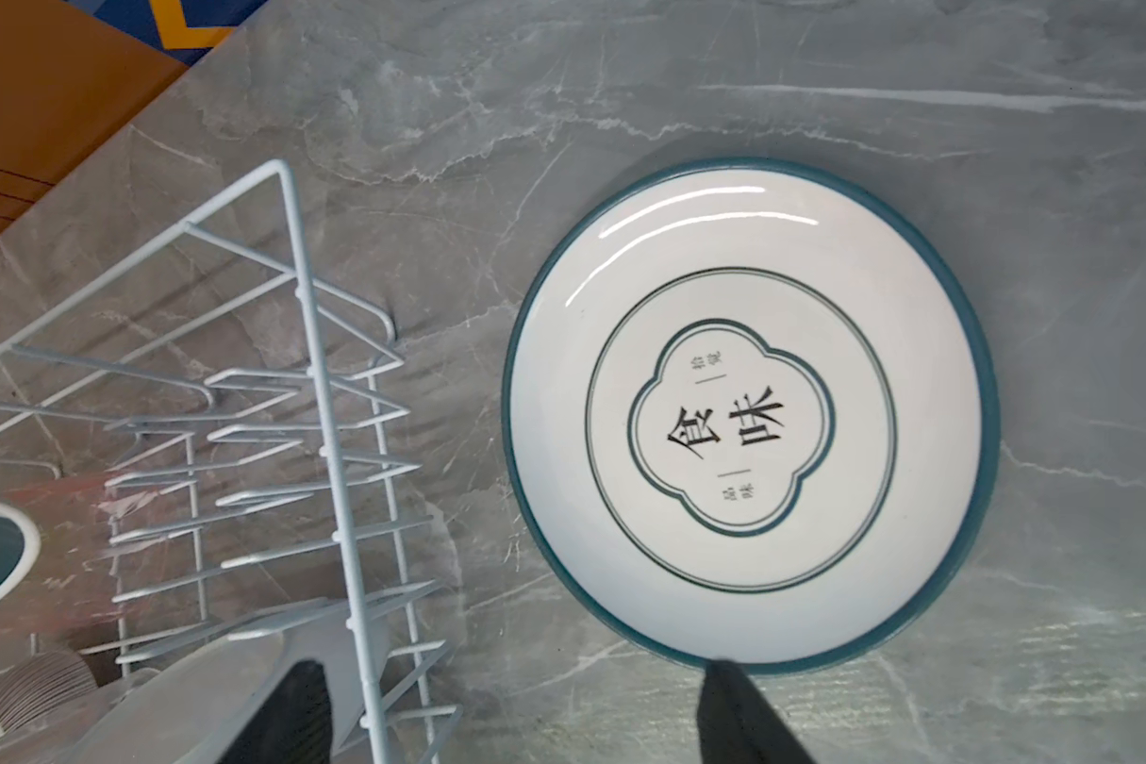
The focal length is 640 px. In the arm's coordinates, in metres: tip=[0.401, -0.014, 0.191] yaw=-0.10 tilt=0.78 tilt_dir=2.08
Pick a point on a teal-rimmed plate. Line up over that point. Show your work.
Teal-rimmed plate: pixel (752, 416)
Spot straight below the gripper: (737, 530)
Error right in the image ≈ 0.008 m
Error up in the image ≈ 0.040 m
Image right, in the arm's axes = (cos(yaw), sin(yaw)) = (cos(-0.10), sin(-0.10)) = (0.995, -0.100)
Image up, in the arm's axes = (-sin(yaw), cos(yaw)) = (0.100, 0.995)
Move = error right × image right + error up × image up = 0.008 × (0.995, -0.100) + 0.040 × (0.100, 0.995) = (0.012, 0.039) m
New position = tip + move = (0.401, -0.014) + (0.012, 0.039) = (0.413, 0.025) m
Distance to move = √(0.012² + 0.039²) = 0.041 m
Lined up to begin with (within 0.02 m)? 0.041 ≥ 0.02, so no
